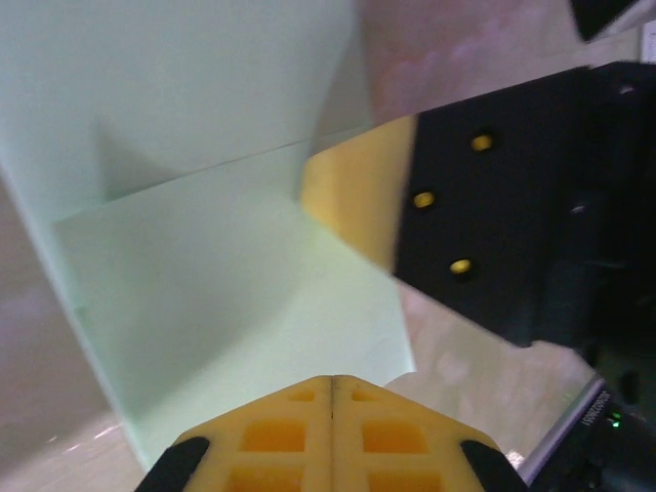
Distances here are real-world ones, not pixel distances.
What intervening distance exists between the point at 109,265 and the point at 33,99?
0.119 feet

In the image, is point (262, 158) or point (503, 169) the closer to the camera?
point (503, 169)

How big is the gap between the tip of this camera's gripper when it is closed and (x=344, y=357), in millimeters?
48

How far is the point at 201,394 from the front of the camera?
11.0 centimetres

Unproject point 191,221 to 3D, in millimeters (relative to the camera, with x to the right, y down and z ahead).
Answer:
(-34, -6, 101)

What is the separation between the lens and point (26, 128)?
0.08m

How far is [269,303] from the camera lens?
0.12 metres

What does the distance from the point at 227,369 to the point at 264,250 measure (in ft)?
0.12

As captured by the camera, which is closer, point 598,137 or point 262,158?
point 598,137

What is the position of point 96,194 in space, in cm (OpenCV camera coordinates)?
(-5.0, -1.1, 8.7)

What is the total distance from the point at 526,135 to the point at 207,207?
75 millimetres

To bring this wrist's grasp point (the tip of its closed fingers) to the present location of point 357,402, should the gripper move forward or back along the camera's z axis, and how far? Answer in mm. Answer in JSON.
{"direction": "back", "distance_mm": 18}

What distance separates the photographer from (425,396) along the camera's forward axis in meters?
0.18

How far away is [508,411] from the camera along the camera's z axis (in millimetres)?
232

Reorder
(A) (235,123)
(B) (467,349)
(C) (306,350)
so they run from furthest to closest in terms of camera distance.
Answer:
(B) (467,349) → (C) (306,350) → (A) (235,123)

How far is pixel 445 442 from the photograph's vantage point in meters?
0.06

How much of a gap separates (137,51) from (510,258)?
9.2 centimetres

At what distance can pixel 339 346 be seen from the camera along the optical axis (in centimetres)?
13.9

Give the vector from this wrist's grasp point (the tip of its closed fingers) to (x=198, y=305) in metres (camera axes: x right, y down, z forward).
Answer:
(-0.035, -0.014, 0.010)

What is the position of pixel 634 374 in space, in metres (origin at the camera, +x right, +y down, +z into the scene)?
(0.059, 0.025, 0.076)

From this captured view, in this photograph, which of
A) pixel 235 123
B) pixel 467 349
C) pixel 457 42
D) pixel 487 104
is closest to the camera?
pixel 487 104

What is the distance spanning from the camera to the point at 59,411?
89 mm

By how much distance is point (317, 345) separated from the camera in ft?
0.44

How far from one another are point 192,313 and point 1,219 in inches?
1.78

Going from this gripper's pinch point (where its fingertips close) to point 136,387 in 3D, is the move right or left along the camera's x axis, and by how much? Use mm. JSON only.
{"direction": "left", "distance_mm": 48}

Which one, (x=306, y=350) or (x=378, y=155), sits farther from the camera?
(x=306, y=350)

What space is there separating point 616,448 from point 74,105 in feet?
1.26
